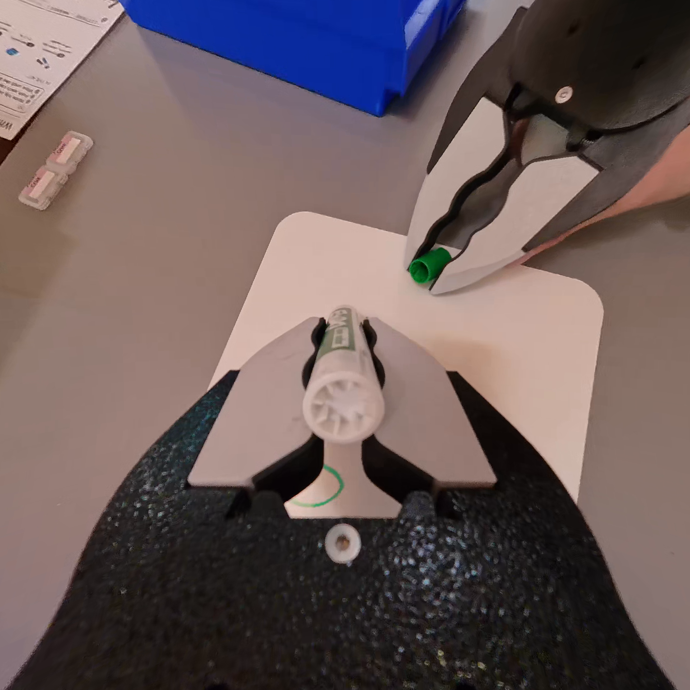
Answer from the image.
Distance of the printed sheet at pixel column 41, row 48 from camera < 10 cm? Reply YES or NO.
NO

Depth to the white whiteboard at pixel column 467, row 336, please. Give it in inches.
The depth is 7.5 in.

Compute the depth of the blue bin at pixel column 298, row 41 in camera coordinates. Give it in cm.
That's 21.1 cm.

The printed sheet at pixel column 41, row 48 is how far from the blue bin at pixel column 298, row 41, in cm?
That's roughly 26.9 cm.

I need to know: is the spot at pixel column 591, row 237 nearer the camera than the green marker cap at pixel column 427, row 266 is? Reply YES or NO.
NO

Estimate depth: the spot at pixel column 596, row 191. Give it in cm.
Close to 12.8 cm.

